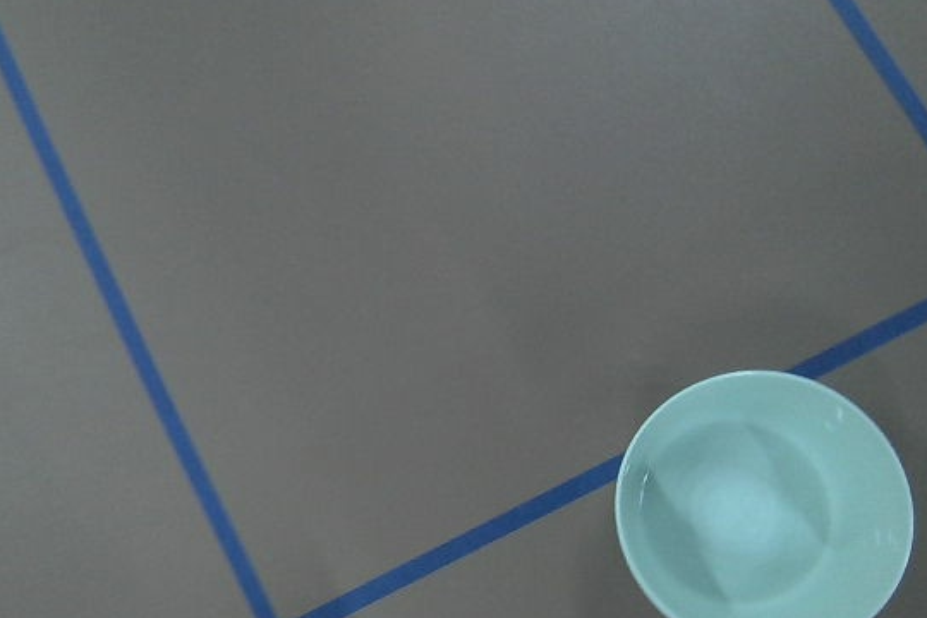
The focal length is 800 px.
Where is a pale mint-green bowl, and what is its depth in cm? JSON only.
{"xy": [768, 512], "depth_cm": 34.3}
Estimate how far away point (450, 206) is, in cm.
37.8
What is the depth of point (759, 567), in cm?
34.1
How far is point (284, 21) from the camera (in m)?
0.399
